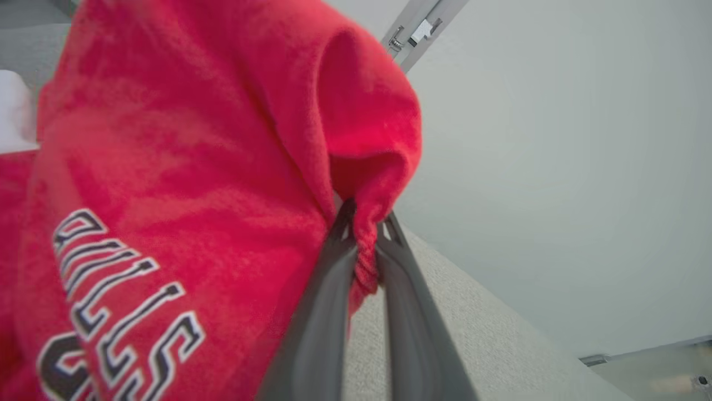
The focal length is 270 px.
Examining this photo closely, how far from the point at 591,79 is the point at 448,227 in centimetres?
34.9

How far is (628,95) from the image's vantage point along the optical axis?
1.167 feet

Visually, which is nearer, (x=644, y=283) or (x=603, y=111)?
(x=603, y=111)

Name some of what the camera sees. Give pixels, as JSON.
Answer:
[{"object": "garment", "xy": [183, 167]}]

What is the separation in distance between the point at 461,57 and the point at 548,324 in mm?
693

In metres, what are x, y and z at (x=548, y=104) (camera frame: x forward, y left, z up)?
(0.395, -0.288, 0.132)

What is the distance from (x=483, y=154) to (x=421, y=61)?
0.627 ft

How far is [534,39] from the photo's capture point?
0.35m

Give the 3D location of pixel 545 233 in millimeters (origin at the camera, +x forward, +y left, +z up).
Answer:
(524, -373, -78)

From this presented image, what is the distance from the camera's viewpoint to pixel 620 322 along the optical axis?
59.9 centimetres

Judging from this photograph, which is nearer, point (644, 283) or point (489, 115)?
point (489, 115)

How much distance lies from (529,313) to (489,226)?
0.31 metres

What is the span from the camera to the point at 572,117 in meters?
0.40

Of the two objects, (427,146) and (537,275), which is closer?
(427,146)

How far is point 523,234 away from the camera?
54.1 centimetres

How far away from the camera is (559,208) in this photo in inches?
19.09

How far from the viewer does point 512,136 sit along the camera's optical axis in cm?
43.9

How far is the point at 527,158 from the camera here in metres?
0.45
